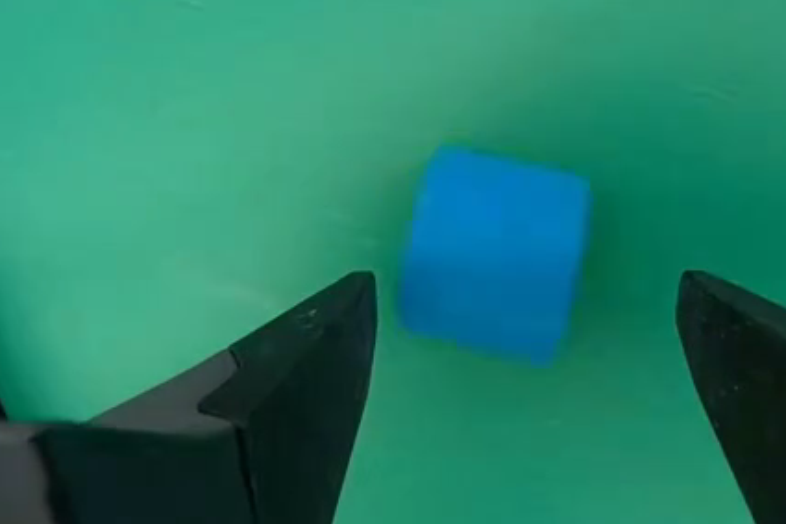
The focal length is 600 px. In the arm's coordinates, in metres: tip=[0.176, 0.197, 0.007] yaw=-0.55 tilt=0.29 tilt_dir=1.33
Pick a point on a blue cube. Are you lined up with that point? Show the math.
Blue cube: at (498, 252)
Going straight down, the gripper lands at: (531, 308)
Error right in the image ≈ -0.006 m
Error up in the image ≈ 0.010 m
Image right, in the arm's axes = (cos(yaw), sin(yaw)) = (cos(-0.55), sin(-0.55)) = (0.853, -0.523)
Image up, in the arm's axes = (-sin(yaw), cos(yaw)) = (0.523, 0.853)
Move = error right · image right + error up · image up = -0.006 · (0.853, -0.523) + 0.010 · (0.523, 0.853) = (0.000, 0.012) m
Goal = tip + move = (0.176, 0.197) + (0.000, 0.012) = (0.176, 0.209) m
Distance to move = √(0.000² + 0.012²) = 0.012 m
Lined up (within 0.02 m)? 0.012 < 0.02, so yes
